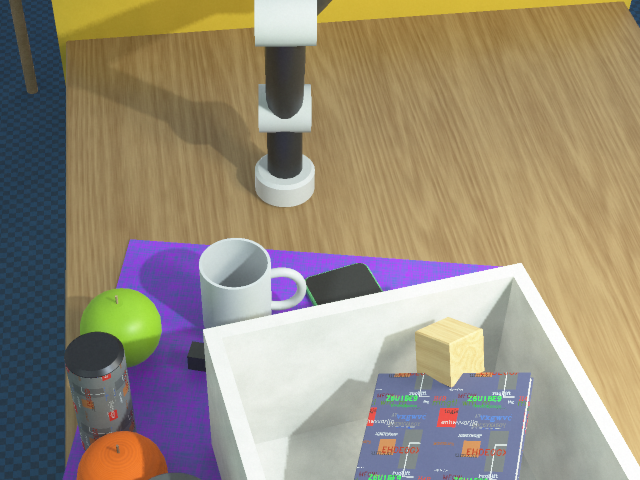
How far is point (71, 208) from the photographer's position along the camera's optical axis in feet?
4.489

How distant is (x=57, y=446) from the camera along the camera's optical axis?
2196 mm

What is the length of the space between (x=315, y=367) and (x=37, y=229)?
5.436 ft

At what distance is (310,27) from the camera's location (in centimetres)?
109.1

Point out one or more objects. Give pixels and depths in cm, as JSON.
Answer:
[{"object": "cube", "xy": [449, 350], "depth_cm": 100.7}, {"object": "mug", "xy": [240, 271], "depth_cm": 124.5}]

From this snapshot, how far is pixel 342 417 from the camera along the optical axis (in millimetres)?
1143

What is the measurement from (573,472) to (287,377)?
10.54 inches

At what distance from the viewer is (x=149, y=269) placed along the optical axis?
129.8 centimetres

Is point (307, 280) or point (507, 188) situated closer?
point (307, 280)

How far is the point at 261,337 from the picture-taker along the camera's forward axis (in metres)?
1.023

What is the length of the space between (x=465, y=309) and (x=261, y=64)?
0.616 metres

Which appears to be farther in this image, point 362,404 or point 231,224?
point 231,224

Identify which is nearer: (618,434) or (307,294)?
(618,434)

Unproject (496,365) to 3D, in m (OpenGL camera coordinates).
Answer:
(0.174, -0.124, -1.156)

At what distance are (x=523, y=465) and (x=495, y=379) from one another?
0.155m

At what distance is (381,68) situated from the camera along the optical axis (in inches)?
61.93

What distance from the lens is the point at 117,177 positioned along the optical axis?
1.408 m

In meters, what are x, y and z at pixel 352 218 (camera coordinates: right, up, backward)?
(0.038, 0.025, -1.366)
